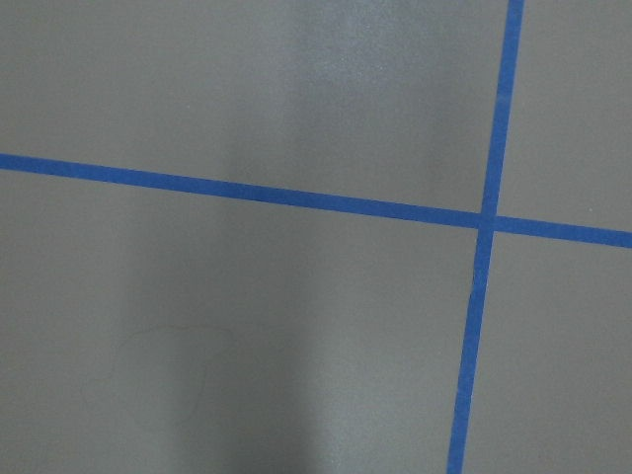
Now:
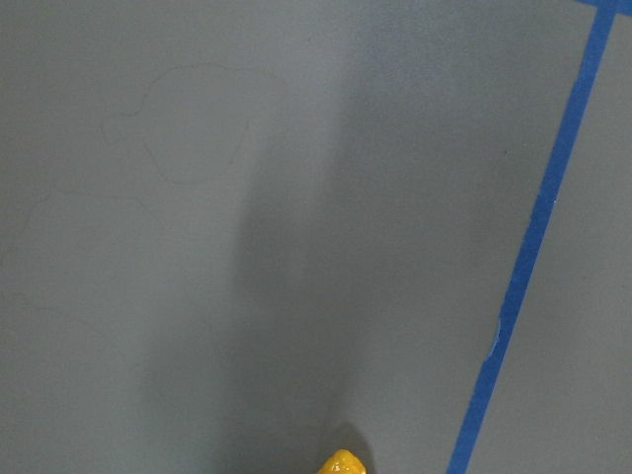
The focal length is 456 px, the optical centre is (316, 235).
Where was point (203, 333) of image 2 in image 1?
out of view
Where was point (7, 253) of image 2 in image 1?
out of view
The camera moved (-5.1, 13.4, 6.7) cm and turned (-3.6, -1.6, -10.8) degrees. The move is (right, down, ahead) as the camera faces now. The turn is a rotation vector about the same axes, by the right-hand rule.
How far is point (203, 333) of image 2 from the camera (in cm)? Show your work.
Same point in image 1: out of view, so can't triangulate
Estimated depth ~ 24.1 cm
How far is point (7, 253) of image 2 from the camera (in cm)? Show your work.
Same point in image 1: out of view, so can't triangulate
Estimated depth ~ 24.6 cm
